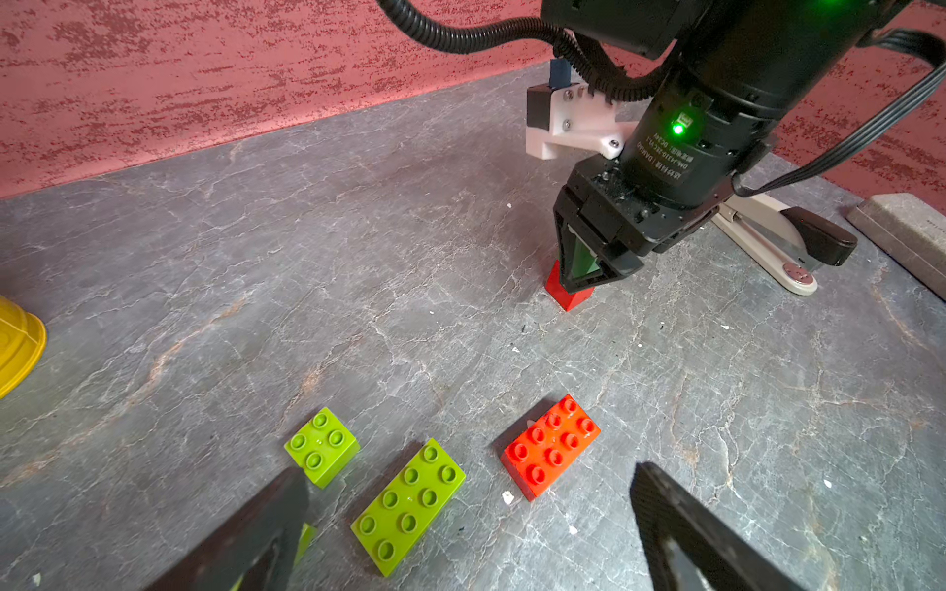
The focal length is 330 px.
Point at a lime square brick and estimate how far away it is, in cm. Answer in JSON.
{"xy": [323, 446], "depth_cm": 20.9}
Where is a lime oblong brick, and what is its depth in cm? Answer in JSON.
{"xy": [395, 520], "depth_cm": 19.0}
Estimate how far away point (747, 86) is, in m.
0.137
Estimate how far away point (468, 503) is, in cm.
21.5
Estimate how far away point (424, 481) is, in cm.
20.3
